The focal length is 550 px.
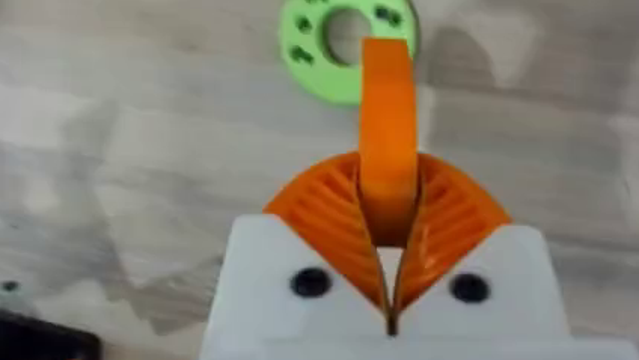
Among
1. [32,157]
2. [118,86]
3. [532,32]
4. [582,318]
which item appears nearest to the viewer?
[532,32]

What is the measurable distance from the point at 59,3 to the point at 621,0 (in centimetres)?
39.2

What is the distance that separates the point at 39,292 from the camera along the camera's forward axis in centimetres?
49.4

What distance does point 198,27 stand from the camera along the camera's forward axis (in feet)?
1.297

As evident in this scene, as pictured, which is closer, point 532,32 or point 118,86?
point 532,32

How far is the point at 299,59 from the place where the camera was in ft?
1.202

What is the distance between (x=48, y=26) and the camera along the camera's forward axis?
0.428m

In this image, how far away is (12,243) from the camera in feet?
1.606

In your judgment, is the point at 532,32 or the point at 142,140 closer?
the point at 532,32

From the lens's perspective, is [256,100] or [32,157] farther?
[32,157]

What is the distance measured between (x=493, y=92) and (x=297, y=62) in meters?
0.131

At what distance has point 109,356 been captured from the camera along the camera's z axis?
1.610 feet

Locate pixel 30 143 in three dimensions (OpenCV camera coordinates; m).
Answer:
(-0.226, -0.030, 0.460)

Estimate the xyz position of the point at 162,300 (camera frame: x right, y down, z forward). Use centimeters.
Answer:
(-12.4, 9.5, 46.4)

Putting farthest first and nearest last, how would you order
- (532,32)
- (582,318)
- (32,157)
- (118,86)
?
(32,157), (118,86), (582,318), (532,32)

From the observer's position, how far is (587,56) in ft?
1.075

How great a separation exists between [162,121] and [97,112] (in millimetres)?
54

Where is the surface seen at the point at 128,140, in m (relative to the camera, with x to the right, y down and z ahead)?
(-0.144, -0.031, 0.436)

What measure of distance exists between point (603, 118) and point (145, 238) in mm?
349

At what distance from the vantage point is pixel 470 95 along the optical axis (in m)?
0.354

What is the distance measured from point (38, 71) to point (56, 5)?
54 millimetres

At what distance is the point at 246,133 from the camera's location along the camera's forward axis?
40.7 centimetres

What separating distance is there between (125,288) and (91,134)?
0.416 ft
